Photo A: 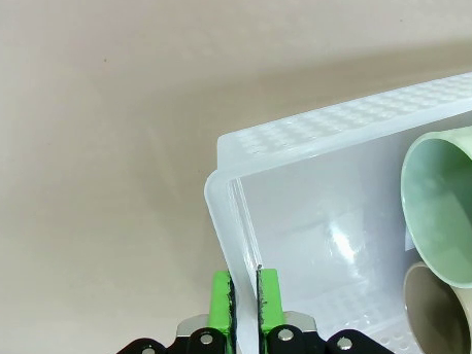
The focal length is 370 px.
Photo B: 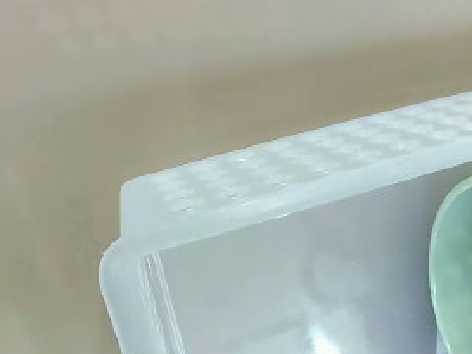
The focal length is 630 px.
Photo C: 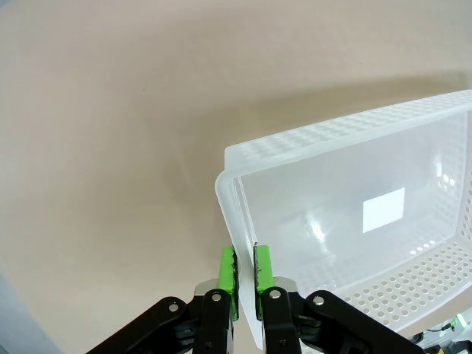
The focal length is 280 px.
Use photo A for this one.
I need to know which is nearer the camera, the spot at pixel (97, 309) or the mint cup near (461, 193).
mint cup near (461, 193)
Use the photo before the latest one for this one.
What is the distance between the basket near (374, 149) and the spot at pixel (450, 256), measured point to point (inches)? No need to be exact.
3
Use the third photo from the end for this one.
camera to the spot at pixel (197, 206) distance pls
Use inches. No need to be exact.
10
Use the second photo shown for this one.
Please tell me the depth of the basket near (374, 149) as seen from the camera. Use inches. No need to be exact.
6
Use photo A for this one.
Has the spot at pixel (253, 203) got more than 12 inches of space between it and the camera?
no
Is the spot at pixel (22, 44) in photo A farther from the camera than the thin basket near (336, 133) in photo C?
yes
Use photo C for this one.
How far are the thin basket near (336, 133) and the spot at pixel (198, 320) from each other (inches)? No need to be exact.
4
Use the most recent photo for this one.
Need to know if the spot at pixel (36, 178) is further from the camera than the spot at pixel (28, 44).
yes
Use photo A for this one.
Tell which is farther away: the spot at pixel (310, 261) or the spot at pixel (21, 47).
spot at pixel (310, 261)
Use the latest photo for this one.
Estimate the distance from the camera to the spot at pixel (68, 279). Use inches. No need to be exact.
11
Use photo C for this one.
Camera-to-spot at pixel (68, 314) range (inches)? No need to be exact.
13
